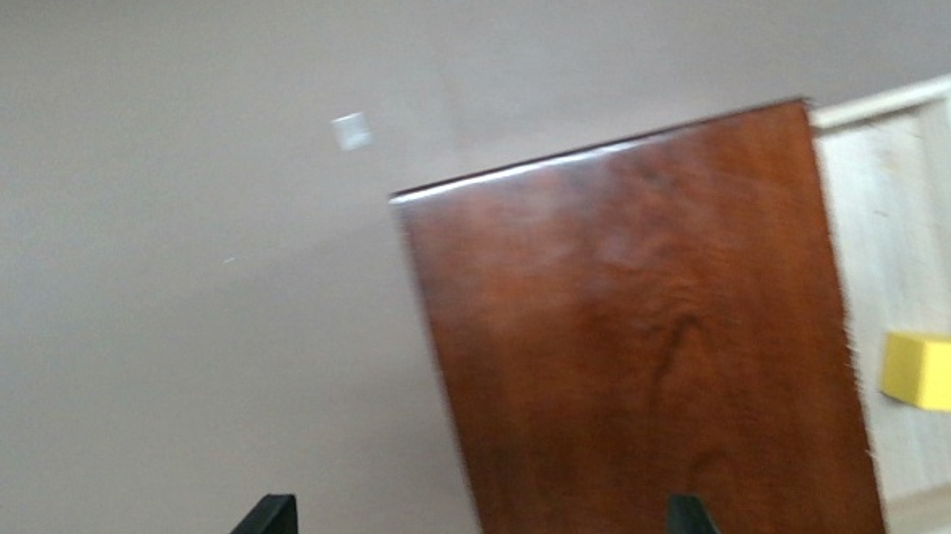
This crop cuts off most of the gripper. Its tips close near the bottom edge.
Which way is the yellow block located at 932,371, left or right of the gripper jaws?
Right.
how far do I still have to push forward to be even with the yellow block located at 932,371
Roughly 27.8 cm.
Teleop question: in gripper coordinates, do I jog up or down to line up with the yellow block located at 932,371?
Down.
